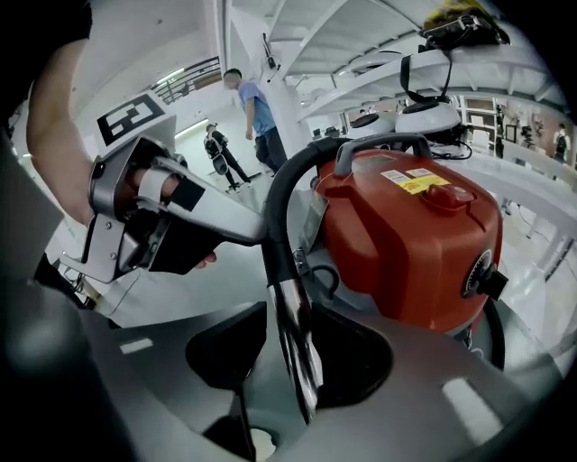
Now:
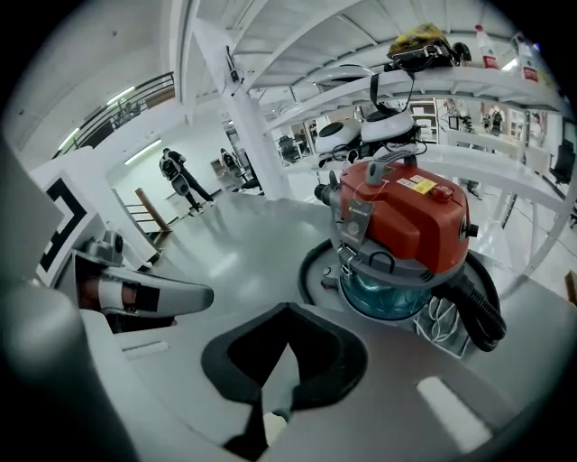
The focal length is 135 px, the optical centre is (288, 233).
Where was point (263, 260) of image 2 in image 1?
hidden
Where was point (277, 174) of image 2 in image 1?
hidden
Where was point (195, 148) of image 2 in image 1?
[240, 130]
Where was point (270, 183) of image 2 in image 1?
hidden
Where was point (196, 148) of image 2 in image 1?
[241, 130]
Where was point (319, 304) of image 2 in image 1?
hidden
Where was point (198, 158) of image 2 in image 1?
[243, 140]
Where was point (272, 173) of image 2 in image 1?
hidden
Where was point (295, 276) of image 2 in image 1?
hidden
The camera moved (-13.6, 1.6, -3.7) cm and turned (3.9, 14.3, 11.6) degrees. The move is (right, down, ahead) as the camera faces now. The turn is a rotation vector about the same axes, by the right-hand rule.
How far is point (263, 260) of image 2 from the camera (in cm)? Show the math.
Match in image 1: hidden, so can't triangulate
Depth ≈ 80.6 cm
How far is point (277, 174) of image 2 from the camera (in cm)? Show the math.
Match in image 1: hidden, so can't triangulate
Depth ≈ 135.0 cm
